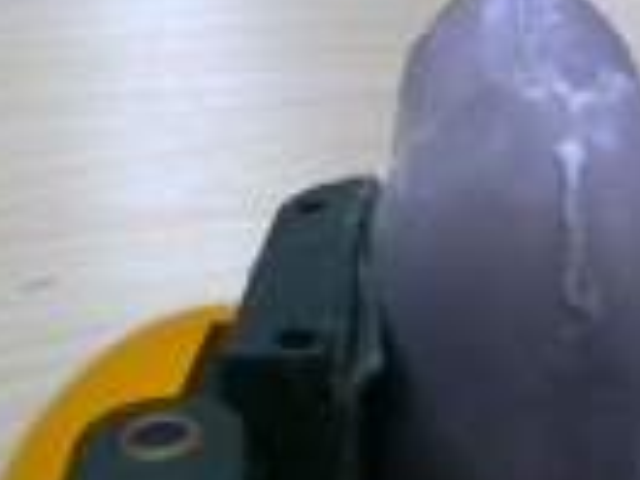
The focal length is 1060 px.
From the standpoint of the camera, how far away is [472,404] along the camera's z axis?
78 millimetres

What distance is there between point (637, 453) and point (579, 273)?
0.045ft

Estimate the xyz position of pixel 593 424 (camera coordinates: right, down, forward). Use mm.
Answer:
(19, 13, 73)

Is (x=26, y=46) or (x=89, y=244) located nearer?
(x=89, y=244)

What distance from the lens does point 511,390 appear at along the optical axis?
75 mm

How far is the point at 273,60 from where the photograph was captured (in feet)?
1.398

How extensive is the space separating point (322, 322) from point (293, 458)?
1.0 centimetres

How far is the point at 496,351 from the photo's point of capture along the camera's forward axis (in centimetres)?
7.6

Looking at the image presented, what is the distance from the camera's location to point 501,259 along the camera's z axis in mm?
76

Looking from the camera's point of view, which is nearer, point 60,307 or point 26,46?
point 60,307

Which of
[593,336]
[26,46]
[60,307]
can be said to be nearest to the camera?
[593,336]

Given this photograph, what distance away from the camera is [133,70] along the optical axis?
16.53 inches

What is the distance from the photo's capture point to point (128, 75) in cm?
41.8

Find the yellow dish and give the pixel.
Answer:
(55, 448)

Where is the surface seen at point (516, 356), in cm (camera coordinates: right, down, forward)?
(1.4, 0.8, 7.5)

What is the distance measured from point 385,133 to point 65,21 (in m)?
0.156

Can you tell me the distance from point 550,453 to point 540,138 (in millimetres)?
23

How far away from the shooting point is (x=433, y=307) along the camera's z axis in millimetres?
80

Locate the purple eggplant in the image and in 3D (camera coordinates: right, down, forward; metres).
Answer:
(560, 336), at (0.017, 0.007, 0.073)
